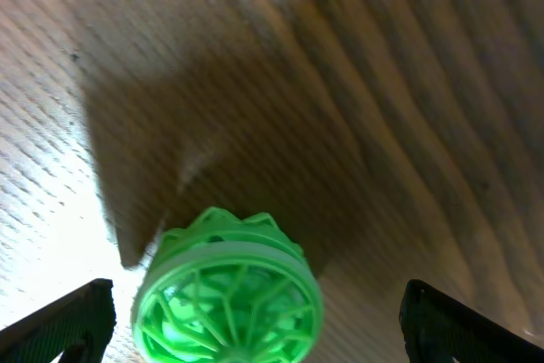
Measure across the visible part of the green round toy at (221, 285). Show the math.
Physical span ≈ 4.5 cm
Endpoints: (143, 285), (316, 285)
Span in pixels = 316 - 143 = 173 px
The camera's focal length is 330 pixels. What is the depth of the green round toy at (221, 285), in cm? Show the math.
Depth = focal length × physical span / span in pixels = 330 × 4.5 / 173 = 8.6 cm
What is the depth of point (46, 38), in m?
0.078
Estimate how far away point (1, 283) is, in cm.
10.3
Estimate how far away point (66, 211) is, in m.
0.095
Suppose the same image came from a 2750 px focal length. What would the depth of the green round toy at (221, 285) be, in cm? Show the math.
Depth = focal length × physical span / span in pixels = 2750 × 4.5 / 173 = 71.5 cm
